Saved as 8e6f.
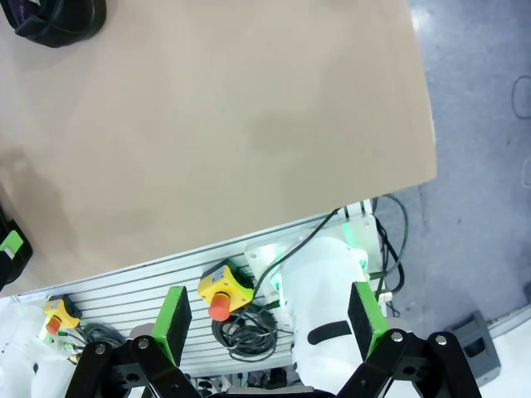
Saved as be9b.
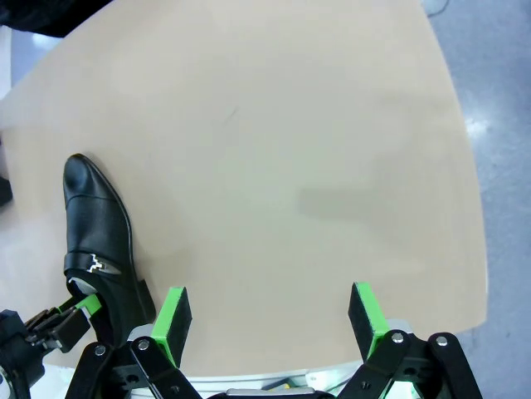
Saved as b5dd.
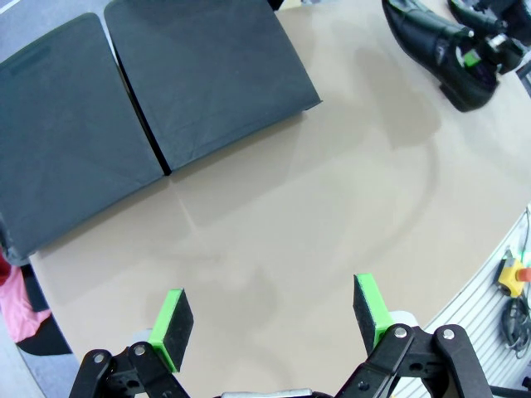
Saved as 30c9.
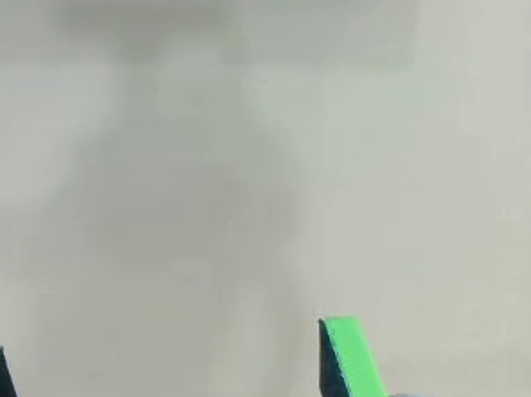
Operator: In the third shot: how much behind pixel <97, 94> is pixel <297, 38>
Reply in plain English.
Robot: 17 cm farther.
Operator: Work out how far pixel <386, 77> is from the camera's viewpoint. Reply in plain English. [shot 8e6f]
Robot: The depth is 27 cm.
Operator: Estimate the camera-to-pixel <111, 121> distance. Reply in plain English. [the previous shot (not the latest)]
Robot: Approximately 31 cm.
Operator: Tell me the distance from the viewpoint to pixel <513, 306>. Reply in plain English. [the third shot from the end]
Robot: Approximately 107 cm.
